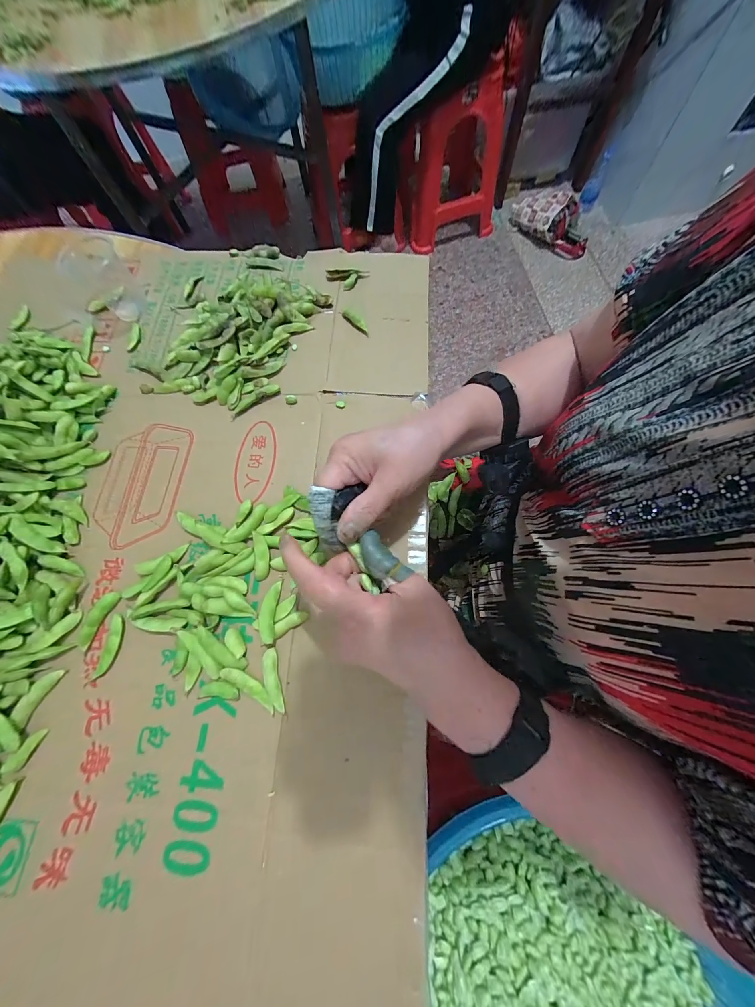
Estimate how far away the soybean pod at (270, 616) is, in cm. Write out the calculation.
Opposite edges: (276, 581), (267, 646)
Physical size ≈ 5.7 cm
Apparent size = √((276 - 267)² + (646 - 581)²) = 66 px
Focal length ≈ 320 px
Distance from the camera = focal length · physical size / apparent size = 320 · 5.7 / 66 = 27.6 cm
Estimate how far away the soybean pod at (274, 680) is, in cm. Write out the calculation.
Opposite edges: (269, 647), (278, 713)
Physical size ≈ 5.5 cm
Apparent size = √((278 - 269)² + (713 - 647)²) = 67 px
Distance from the camera = focal length · physical size / apparent size = 320 · 5.5 / 67 = 26.3 cm
